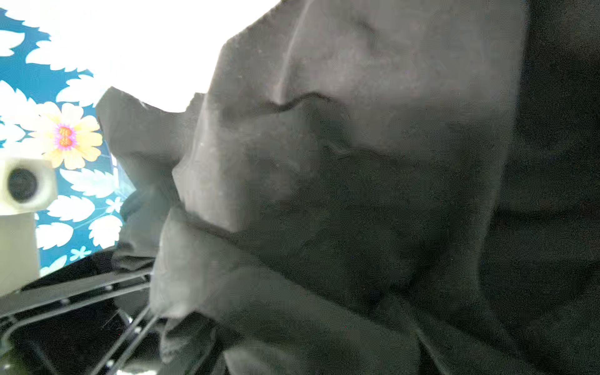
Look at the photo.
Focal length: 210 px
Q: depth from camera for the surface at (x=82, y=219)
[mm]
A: approximately 405 mm
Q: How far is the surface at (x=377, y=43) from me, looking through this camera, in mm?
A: approximately 65 mm
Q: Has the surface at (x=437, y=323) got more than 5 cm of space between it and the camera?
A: yep
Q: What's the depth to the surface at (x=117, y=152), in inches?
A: approximately 5.7 in
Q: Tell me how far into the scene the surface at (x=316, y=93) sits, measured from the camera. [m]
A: approximately 0.074 m
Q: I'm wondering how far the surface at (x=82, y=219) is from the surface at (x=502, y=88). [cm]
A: approximately 61.8 cm
